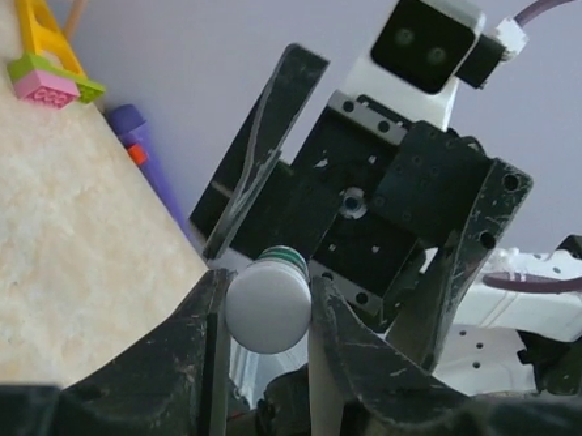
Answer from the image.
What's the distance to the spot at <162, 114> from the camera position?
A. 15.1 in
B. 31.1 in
B. 31.1 in
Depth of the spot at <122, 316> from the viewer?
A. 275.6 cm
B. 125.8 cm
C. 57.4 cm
C. 57.4 cm
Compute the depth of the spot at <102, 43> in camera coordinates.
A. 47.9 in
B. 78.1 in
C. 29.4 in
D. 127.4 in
C. 29.4 in
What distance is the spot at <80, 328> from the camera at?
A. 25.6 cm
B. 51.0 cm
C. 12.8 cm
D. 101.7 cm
B. 51.0 cm
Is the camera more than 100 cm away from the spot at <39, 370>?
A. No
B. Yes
A. No
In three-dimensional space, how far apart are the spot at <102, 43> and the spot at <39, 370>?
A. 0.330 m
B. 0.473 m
B. 0.473 m
